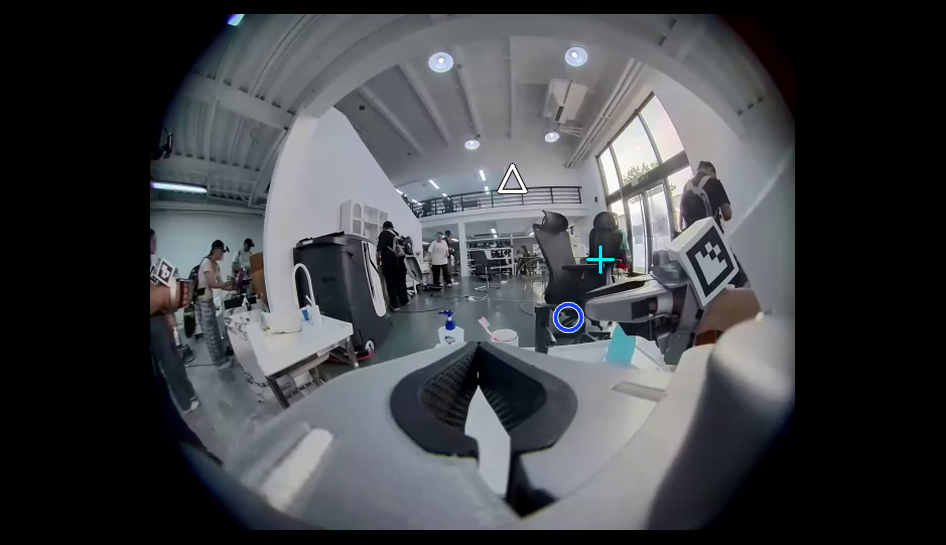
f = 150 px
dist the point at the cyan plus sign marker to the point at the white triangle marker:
6.10 m
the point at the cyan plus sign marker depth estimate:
1.11 m
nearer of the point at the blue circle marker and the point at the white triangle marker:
the point at the blue circle marker
